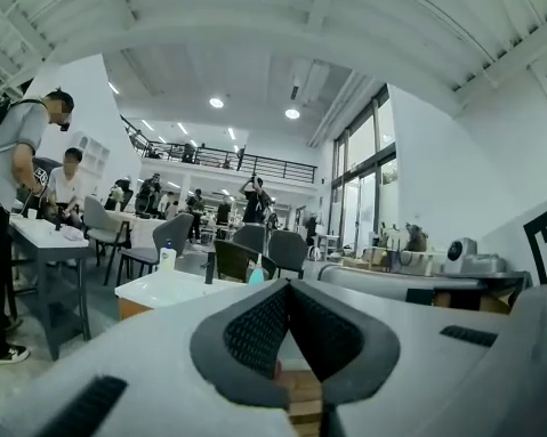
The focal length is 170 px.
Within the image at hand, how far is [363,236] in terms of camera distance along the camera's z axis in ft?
12.193

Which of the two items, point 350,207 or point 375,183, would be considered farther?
point 350,207

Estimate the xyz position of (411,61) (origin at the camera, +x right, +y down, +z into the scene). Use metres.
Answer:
(1.375, -1.531, 0.968)

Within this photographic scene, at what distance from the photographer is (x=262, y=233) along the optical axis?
2260mm

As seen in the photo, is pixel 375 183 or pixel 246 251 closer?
pixel 246 251

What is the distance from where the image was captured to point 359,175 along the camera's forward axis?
4.145 metres

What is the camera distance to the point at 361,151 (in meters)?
4.157

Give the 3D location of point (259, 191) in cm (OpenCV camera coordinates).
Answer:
(-24.5, -47.9, 299.6)

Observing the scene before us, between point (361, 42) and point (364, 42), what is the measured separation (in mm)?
39

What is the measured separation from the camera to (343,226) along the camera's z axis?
4.799 m

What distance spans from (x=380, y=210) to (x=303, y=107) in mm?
4653

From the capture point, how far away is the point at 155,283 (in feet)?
2.440

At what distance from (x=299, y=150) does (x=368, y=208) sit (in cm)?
405.7

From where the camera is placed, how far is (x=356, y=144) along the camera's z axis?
446.3cm

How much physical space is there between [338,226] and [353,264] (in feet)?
9.370

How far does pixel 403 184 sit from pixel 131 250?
3.494 meters

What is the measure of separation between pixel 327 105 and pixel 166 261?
6471 millimetres

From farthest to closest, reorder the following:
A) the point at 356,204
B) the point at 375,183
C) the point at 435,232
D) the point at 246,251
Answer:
the point at 356,204 → the point at 375,183 → the point at 435,232 → the point at 246,251

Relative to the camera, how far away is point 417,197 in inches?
78.27

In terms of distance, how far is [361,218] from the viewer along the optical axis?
3910 mm

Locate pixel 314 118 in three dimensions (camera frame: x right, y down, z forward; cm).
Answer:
(156.6, -386.0, 581.4)

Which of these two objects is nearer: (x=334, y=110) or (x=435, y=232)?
(x=435, y=232)

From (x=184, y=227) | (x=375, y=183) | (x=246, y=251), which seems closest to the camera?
(x=246, y=251)
